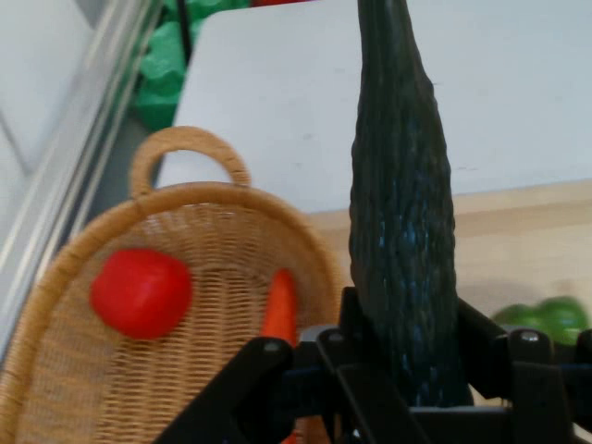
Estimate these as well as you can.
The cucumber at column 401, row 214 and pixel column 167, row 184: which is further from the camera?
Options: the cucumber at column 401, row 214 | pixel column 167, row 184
pixel column 167, row 184

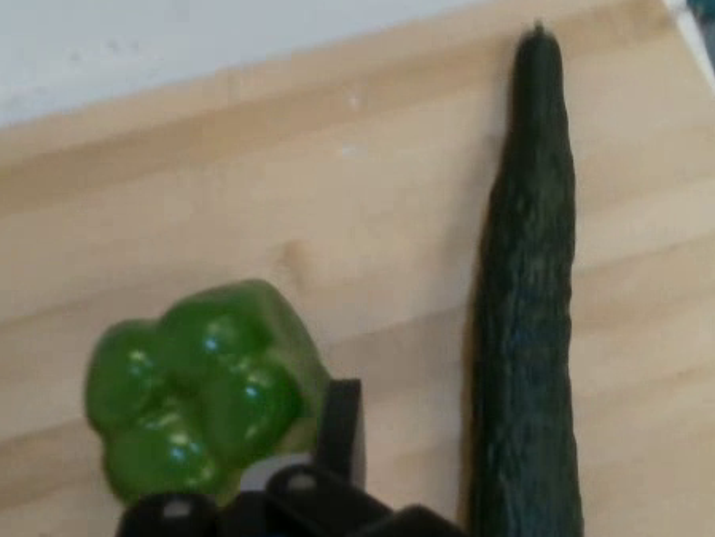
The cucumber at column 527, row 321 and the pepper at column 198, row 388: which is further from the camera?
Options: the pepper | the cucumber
the cucumber

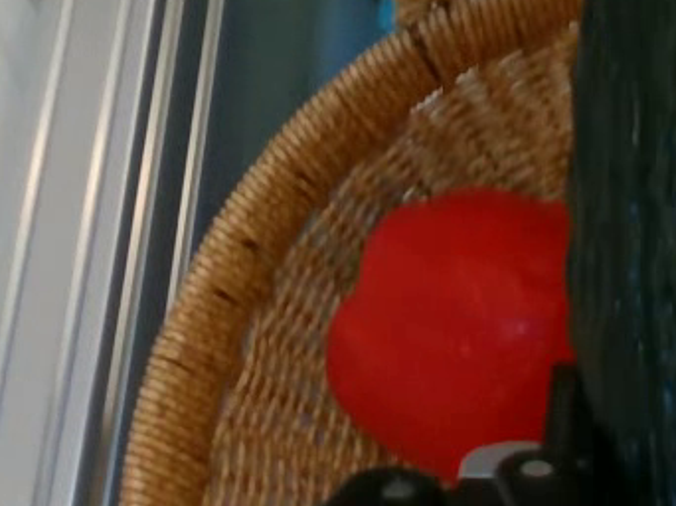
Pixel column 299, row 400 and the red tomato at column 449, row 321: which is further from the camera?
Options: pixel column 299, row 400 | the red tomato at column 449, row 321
pixel column 299, row 400

